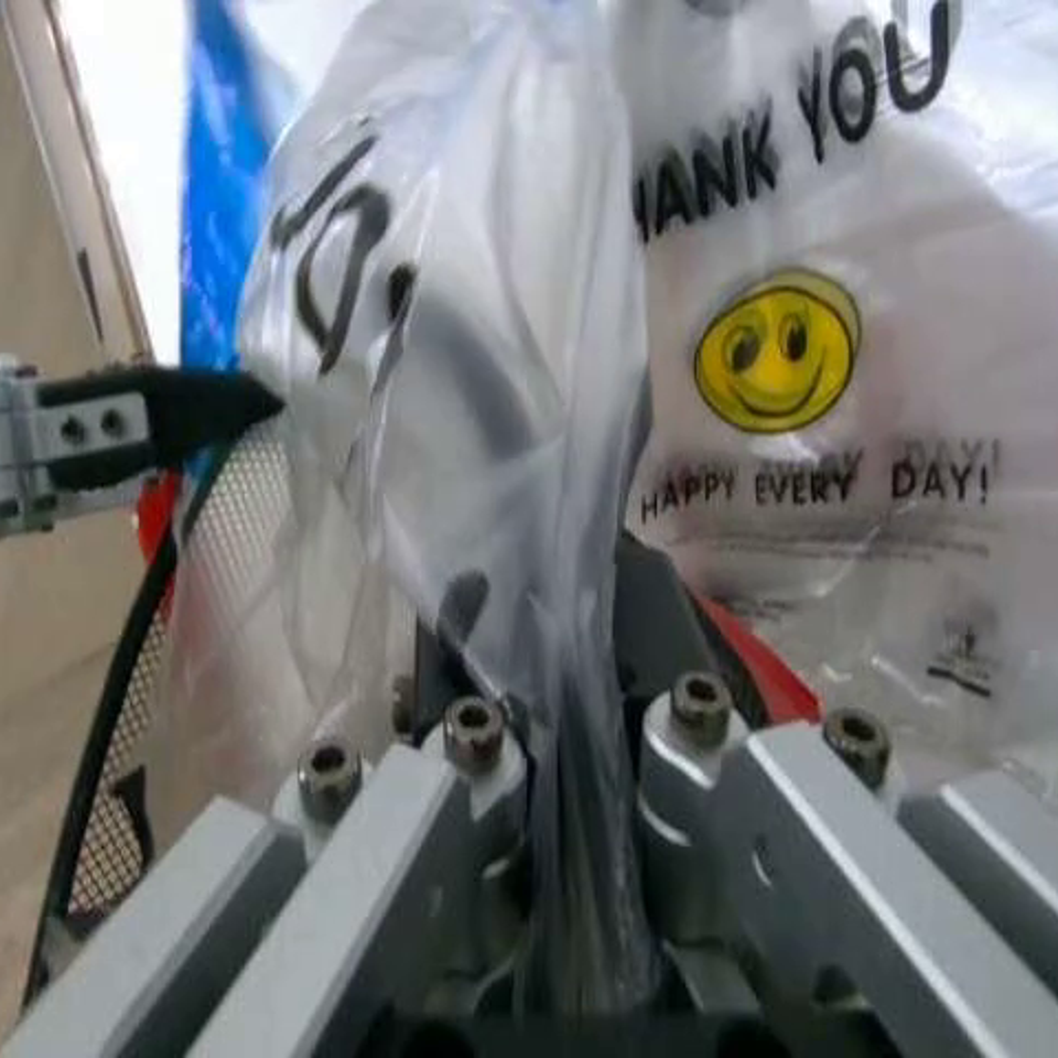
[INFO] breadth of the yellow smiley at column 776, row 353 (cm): 9.4
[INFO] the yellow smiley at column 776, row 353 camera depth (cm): 39.8
